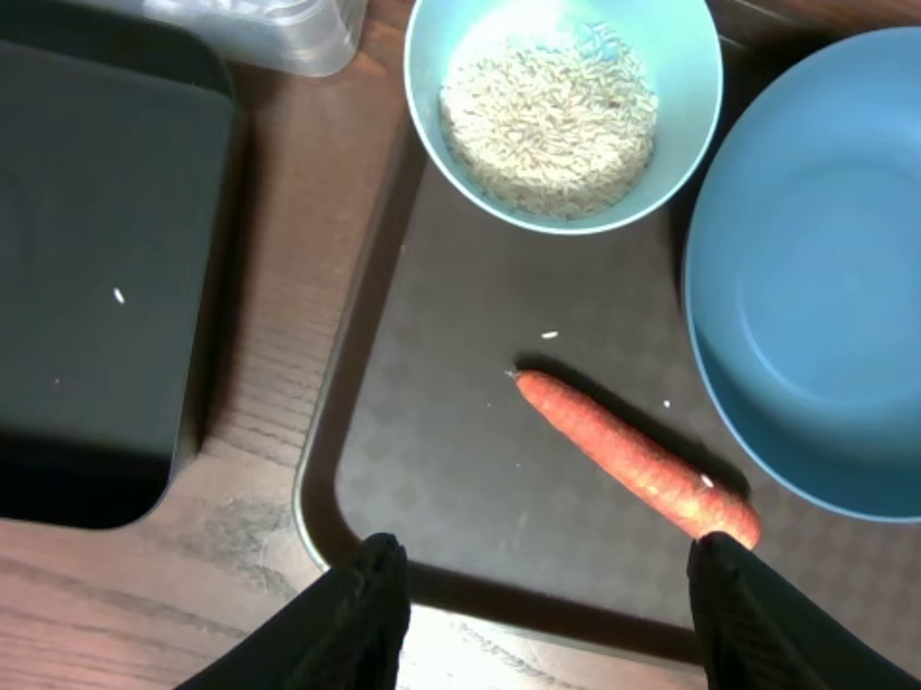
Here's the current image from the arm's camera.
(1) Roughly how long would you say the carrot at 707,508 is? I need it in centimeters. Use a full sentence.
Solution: The estimate for the length of the carrot at 707,508 is 12.4 cm.
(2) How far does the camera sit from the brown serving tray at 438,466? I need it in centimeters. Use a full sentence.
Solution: The distance from the camera to the brown serving tray at 438,466 is 28.1 cm.
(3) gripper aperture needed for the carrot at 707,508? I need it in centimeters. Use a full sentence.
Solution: Width-wise, the carrot at 707,508 comes in at 2.2 cm.
